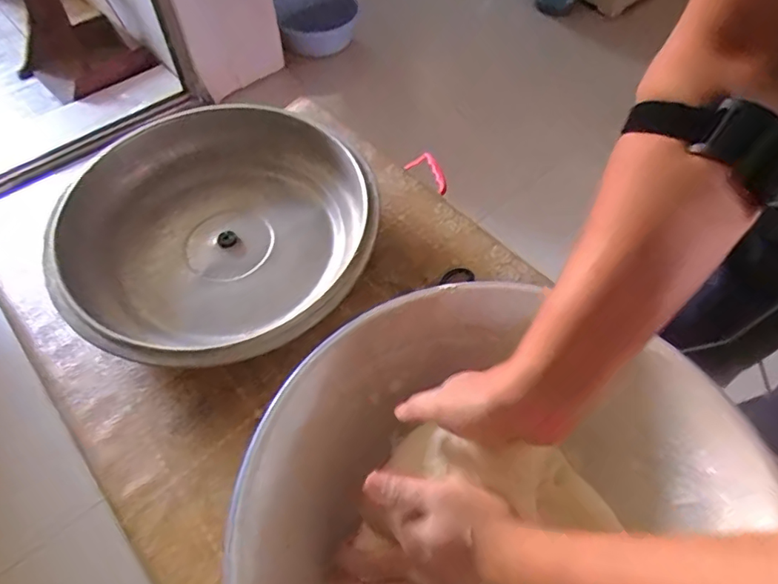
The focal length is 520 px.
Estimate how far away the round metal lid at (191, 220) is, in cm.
61.6
